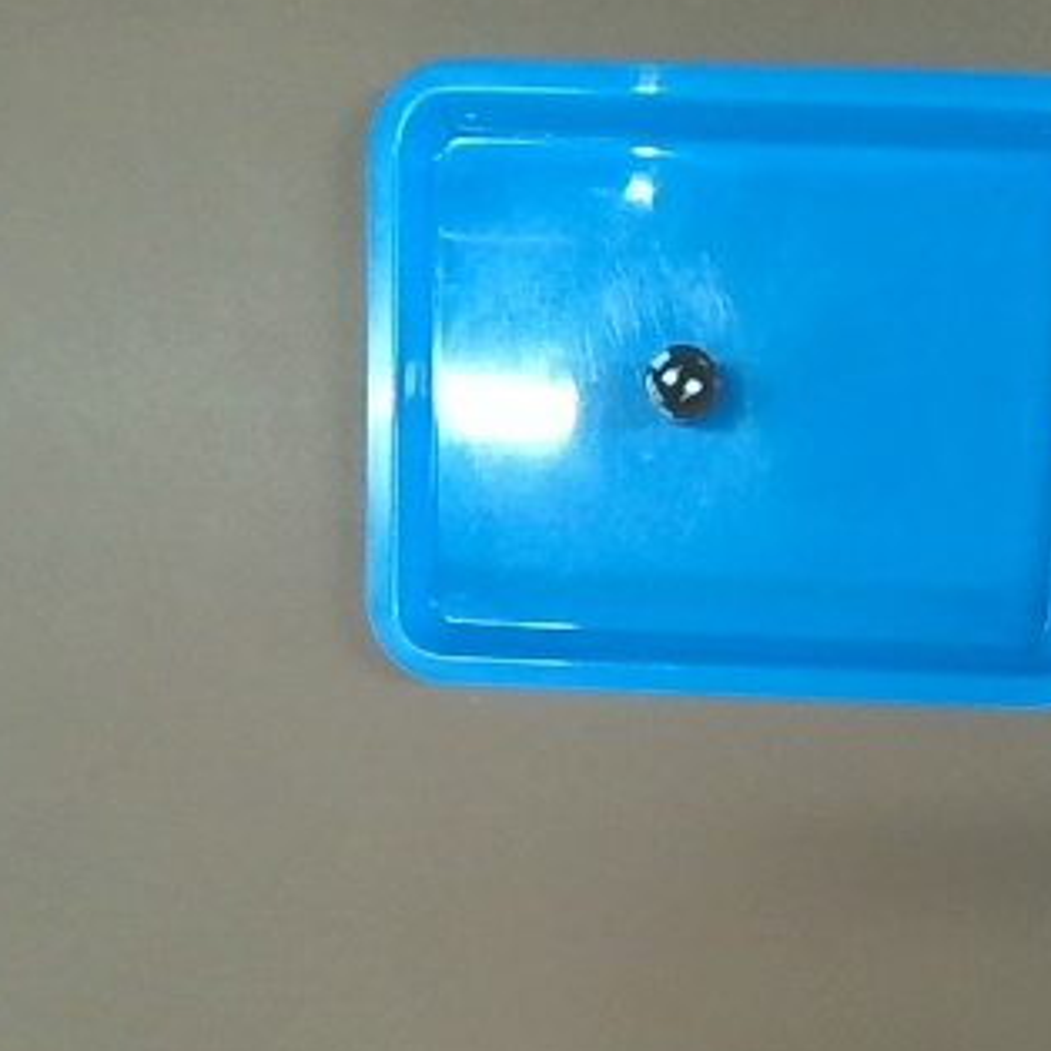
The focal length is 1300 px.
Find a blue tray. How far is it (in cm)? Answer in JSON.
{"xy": [908, 259], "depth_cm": 57.1}
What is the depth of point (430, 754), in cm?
61.5
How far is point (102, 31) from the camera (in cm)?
56.6
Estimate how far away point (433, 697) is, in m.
0.611
